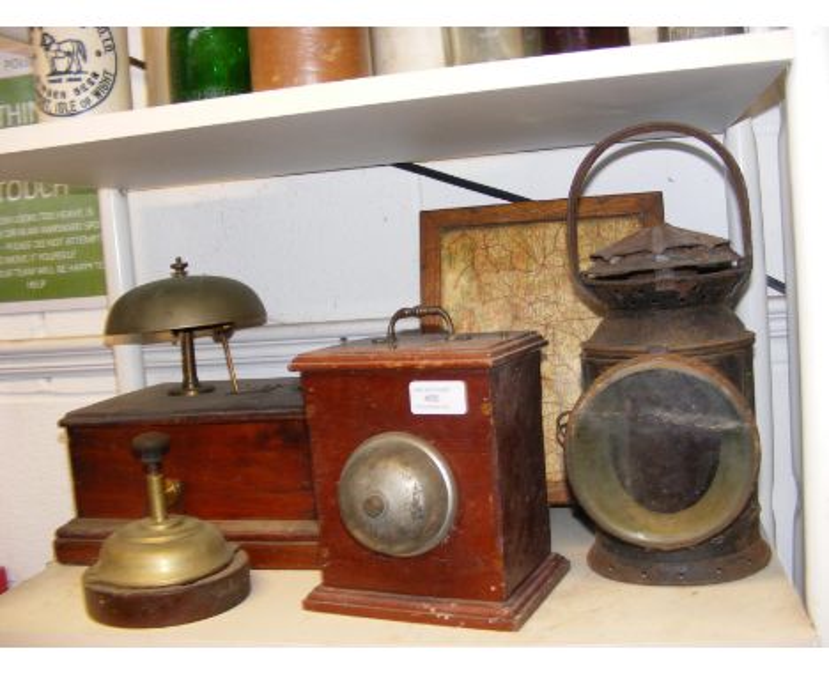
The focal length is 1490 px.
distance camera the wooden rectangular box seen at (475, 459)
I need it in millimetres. 1092 mm.
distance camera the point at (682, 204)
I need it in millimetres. 1364 mm.
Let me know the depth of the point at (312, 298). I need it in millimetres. 1480 mm.
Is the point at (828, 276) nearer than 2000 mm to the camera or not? Yes.
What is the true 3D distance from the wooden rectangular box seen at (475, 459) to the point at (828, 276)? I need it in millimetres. 281 mm.
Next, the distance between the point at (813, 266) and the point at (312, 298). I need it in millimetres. 603 mm.
